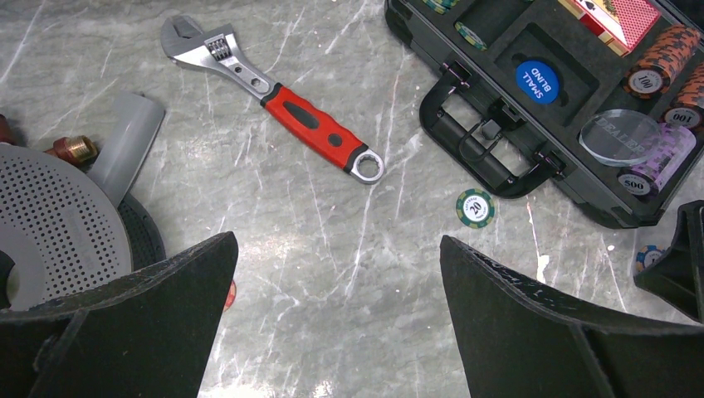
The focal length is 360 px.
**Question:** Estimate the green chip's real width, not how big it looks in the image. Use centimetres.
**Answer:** ~4.0 cm.

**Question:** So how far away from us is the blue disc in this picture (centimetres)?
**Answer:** ~35.4 cm.

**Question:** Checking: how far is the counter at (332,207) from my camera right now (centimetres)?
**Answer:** ~34.3 cm.

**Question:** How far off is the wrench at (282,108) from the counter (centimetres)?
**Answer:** ~10.6 cm.

